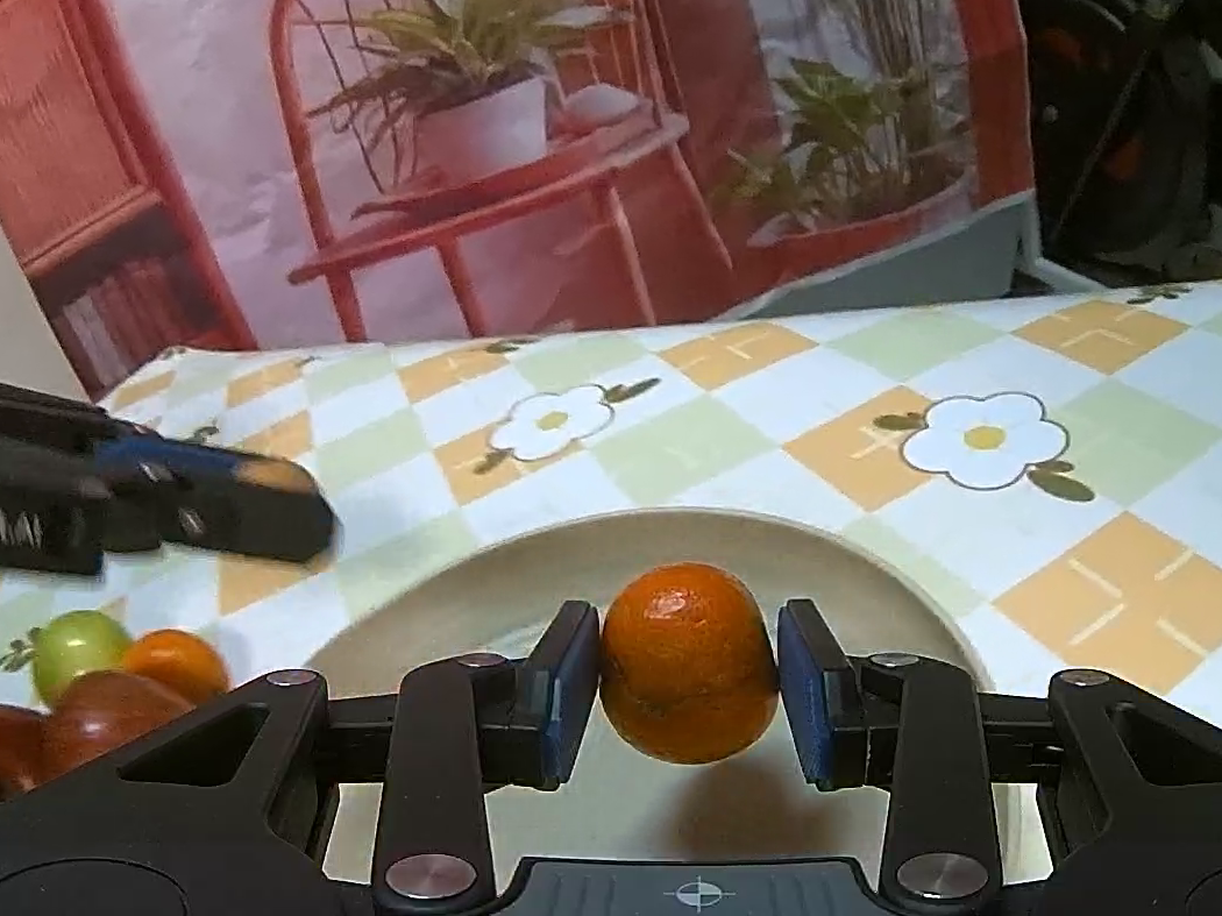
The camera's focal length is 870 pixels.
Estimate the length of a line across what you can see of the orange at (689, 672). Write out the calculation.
Actual size ≈ 3.4 cm
Edge pixels: (689, 563), (689, 764)
Apparent size = 764 - 563 = 201 px
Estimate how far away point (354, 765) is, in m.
0.087
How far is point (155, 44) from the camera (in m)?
0.676
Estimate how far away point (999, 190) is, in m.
1.132
